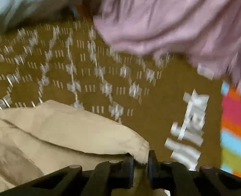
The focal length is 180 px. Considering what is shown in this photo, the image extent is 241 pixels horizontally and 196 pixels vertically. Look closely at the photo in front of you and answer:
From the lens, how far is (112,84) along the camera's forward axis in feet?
1.409

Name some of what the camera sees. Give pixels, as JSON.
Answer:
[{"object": "beige garment", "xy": [53, 135]}]

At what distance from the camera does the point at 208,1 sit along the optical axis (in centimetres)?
61.5

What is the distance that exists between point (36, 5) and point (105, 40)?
29.0 centimetres

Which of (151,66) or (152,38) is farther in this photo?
(152,38)

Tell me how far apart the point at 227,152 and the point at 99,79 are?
0.341 m

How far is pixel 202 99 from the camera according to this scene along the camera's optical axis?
48.6 centimetres

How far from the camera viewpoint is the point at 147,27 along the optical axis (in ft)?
2.121

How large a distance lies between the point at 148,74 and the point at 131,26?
0.256 meters

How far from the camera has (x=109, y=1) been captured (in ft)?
3.086

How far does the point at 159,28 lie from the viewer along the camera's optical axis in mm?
633

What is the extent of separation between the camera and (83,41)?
0.571m

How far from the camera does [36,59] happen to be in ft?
1.423

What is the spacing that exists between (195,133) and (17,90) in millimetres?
387

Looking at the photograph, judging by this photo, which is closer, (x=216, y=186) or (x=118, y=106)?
(x=216, y=186)

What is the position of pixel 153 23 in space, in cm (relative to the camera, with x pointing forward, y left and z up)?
(64.4, -11.7, 28.4)

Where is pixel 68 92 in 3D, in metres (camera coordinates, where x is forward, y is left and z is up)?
(0.369, 0.107, 0.013)

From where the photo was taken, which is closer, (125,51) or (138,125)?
(138,125)
